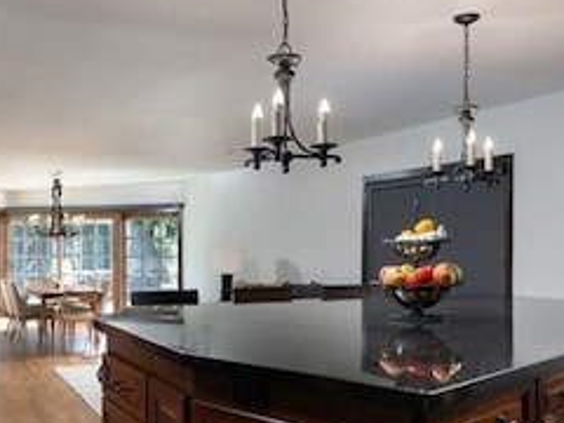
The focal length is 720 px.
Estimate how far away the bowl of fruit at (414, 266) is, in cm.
253.6
